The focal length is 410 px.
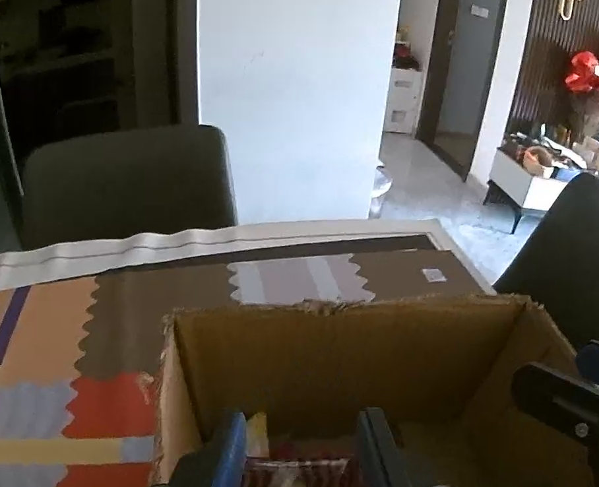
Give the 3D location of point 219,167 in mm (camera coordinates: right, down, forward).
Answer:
(-130, -126, 649)

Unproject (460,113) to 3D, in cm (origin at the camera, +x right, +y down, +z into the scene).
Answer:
(134.6, -114.8, 314.8)

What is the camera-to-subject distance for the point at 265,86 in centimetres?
118.6

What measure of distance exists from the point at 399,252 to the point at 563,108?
2.386 m

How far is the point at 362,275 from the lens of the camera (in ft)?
1.635

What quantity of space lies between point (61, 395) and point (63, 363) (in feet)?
0.136

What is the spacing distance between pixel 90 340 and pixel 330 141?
110.0cm

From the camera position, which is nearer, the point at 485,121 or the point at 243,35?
the point at 243,35

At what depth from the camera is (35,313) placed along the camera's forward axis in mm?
405

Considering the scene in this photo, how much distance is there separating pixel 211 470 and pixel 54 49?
145.44 inches

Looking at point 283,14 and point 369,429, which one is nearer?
point 369,429

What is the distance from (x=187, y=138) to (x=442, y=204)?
2.047m

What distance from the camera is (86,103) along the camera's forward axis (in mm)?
2694

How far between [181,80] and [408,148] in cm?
244.4

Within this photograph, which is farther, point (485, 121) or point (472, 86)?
point (472, 86)

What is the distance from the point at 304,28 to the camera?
1103 millimetres

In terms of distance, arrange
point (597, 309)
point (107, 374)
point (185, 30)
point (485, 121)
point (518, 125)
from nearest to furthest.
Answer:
point (107, 374)
point (597, 309)
point (185, 30)
point (518, 125)
point (485, 121)

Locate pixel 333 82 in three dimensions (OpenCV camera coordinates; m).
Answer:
(0.105, -0.517, 1.217)

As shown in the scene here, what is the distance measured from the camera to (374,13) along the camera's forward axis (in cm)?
110.4

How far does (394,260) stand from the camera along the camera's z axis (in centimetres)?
53.1

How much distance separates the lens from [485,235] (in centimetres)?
212.6

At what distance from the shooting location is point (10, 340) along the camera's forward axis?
1.207ft

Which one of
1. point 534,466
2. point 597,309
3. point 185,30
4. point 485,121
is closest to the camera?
point 534,466
